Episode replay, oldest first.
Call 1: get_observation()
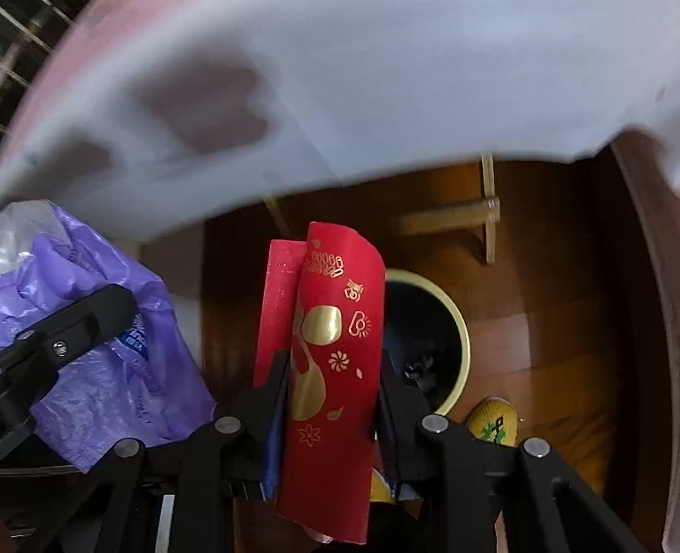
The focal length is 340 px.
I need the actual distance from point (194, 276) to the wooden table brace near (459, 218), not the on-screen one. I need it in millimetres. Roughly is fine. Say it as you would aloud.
six hundred thirteen millimetres
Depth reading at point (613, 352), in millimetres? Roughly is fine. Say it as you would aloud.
five hundred fifty-two millimetres
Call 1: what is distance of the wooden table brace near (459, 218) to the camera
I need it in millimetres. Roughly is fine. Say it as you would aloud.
five hundred eighty-three millimetres
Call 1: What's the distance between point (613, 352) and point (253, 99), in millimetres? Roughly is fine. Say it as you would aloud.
seven hundred ninety-five millimetres
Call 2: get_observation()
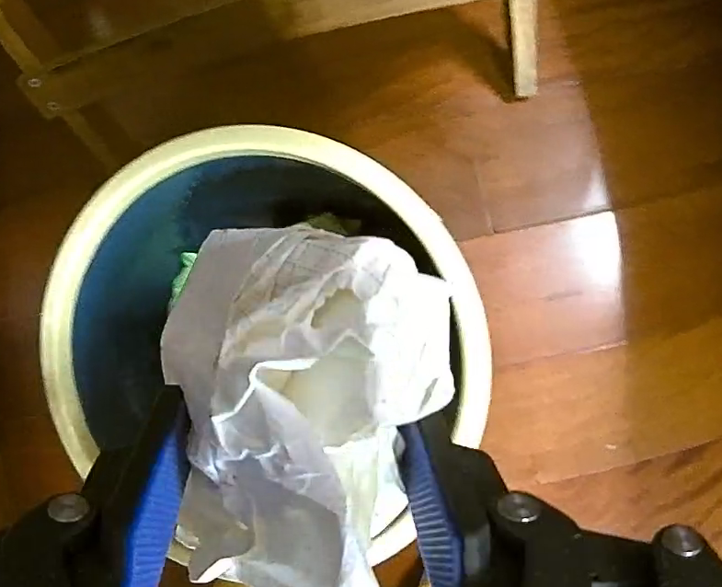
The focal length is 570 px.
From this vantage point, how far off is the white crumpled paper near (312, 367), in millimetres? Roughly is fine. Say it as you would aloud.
ninety-eight millimetres
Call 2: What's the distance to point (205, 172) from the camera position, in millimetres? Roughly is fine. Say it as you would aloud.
three hundred three millimetres
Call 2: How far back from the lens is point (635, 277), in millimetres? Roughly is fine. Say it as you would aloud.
four hundred eighty-five millimetres
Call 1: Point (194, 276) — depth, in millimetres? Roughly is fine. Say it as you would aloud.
seven hundred eighty-three millimetres
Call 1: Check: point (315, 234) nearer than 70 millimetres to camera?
no
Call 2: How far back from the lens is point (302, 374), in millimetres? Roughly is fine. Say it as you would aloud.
ninety-eight millimetres
